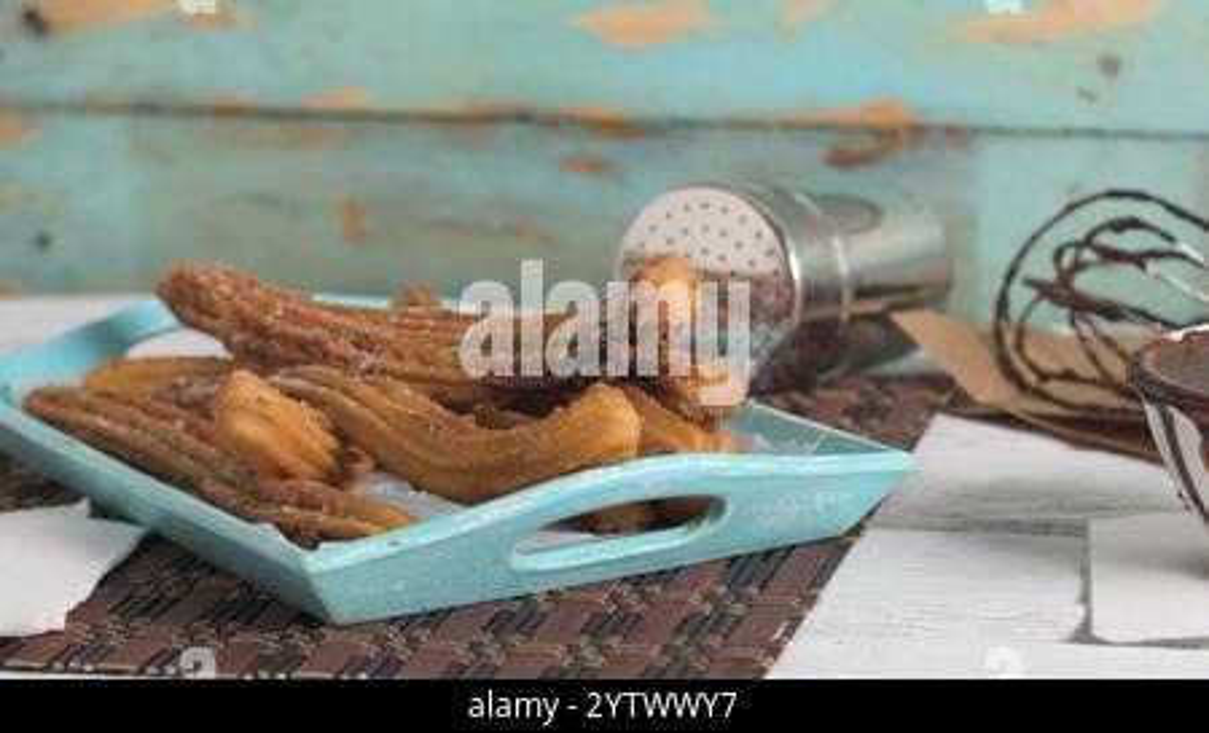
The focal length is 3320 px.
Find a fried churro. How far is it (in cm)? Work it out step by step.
Position in the image: (412, 339)
Edge pixels: (165, 302), (740, 382)
Size in the image = sqrt((740 - 165)**2 + (382 - 302)**2) = 581 px
Real size ~ 19.1 cm
Distance = focal length * real size / size in the image = 3320 * 19.1 / 581 = 109.1 cm
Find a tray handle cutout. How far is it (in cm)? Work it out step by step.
Position in the image: (613, 498)
Edge pixels: (514, 543), (732, 492)
Size in the image = sqrt((732 - 514)**2 + (543 - 492)**2) = 224 px
Real size ~ 6.5 cm
Distance = focal length * real size / size in the image = 3320 * 6.5 / 224 = 96.3 cm
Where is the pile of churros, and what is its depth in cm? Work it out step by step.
Position in the image: (374, 409)
Edge pixels: (30, 393), (740, 441)
Size in the image = sqrt((740 - 30)**2 + (441 - 393)**2) = 712 px
Real size ~ 22.1 cm
Distance = focal length * real size / size in the image = 3320 * 22.1 / 712 = 103.1 cm
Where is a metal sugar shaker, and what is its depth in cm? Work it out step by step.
Position in the image: (804, 267)
Edge pixels: (630, 229), (947, 296)
Size in the image = sqrt((947 - 630)**2 + (296 - 229)**2) = 324 px
Real size ~ 12.2 cm
Distance = focal length * real size / size in the image = 3320 * 12.2 / 324 = 125.0 cm
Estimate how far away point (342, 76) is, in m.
1.469
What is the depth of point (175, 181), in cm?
150.3
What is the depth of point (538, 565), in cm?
97.4
